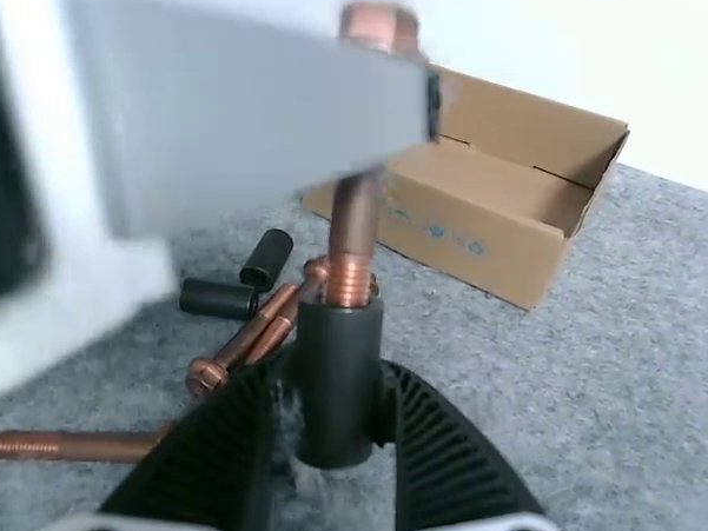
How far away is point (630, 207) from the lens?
36.7 centimetres

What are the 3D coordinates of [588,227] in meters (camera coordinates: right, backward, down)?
(0.152, -0.344, -0.024)

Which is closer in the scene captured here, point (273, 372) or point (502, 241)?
point (273, 372)

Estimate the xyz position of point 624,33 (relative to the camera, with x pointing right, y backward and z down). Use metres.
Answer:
(0.190, -0.371, -0.163)

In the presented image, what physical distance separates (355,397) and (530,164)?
32.7cm

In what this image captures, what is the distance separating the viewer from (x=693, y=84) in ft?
1.199

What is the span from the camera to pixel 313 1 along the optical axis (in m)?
0.482

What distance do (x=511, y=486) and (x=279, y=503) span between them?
133mm

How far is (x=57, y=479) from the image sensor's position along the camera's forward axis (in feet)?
0.637

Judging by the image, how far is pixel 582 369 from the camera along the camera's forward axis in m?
0.255

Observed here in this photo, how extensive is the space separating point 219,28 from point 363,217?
5.0cm

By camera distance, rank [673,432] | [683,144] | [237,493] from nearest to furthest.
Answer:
[237,493] < [673,432] < [683,144]

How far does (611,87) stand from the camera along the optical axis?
393 mm

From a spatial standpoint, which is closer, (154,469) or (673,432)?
(154,469)

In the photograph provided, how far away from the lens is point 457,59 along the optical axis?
444mm

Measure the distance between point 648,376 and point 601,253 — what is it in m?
0.093

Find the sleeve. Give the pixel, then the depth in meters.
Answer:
(339, 383), 0.106 meters

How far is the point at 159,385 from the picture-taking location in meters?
0.228
